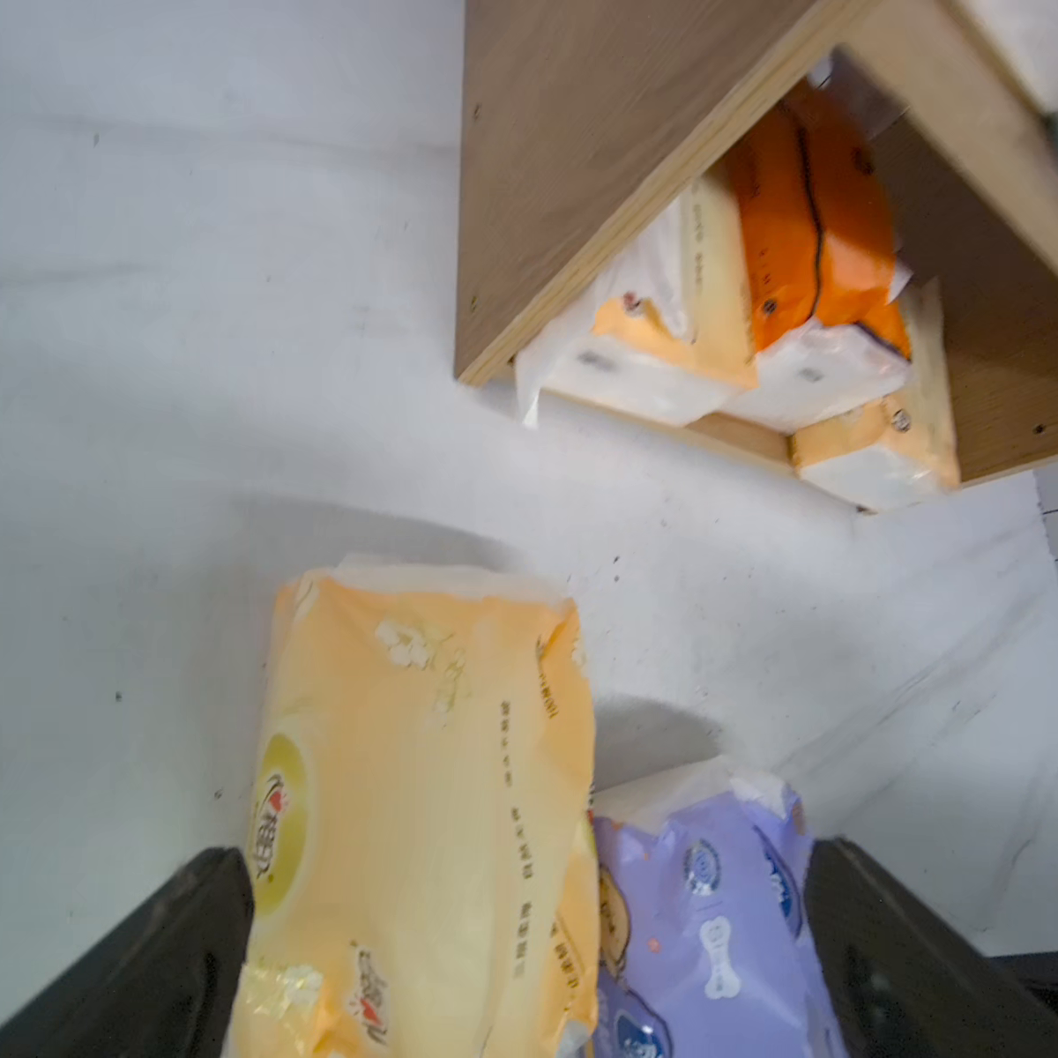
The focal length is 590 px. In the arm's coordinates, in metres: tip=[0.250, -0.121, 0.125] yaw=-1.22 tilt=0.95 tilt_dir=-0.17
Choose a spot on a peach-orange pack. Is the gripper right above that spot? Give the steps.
Peach-orange pack: pixel (422, 804)
Spot straight below the gripper: (360, 821)
Offset right in the picture ≈ 0.016 m
Offset up in the picture ≈ 0.003 m
Picture right, in the arm's axes = (cos(yaw), sin(yaw)) = (cos(-1.22), sin(-1.22)) = (0.344, -0.939)
Picture up, in the arm's axes = (-sin(yaw), cos(yaw)) = (0.939, 0.344)
Move = offset right × picture right + offset up × picture up = 0.016 × (0.344, -0.939) + 0.003 × (0.939, 0.344) = (0.008, -0.014) m
New position = tip + move = (0.250, -0.121) + (0.008, -0.014) = (0.258, -0.135) m
Length of the move = √(0.008² + (-0.014)²) = 0.016 m
Lined up (within 0.02 m)? 0.016 < 0.02, so yes
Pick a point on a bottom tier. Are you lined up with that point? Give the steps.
Bottom tier: pixel (1047, 362)
Spot straight below the gripper: (360, 821)
Offset right in the picture ≈ 0.351 m
Offset up in the picture ≈ 0.200 m
Picture right, in the arm's axes = (cos(yaw), sin(yaw)) = (cos(-1.22), sin(-1.22)) = (0.344, -0.939)
Picture up, in the arm's axes = (-sin(yaw), cos(yaw)) = (0.939, 0.344)
Move = offset right × picture right + offset up × picture up = 0.351 × (0.344, -0.939) + 0.200 × (0.939, 0.344) = (0.309, -0.261) m
New position = tip + move = (0.250, -0.121) + (0.309, -0.261) = (0.559, -0.382) m
Length of the move = √(0.309² + (-0.261)²) = 0.404 m
Lined up (within 0.02 m)? 0.404 ≥ 0.02, so no
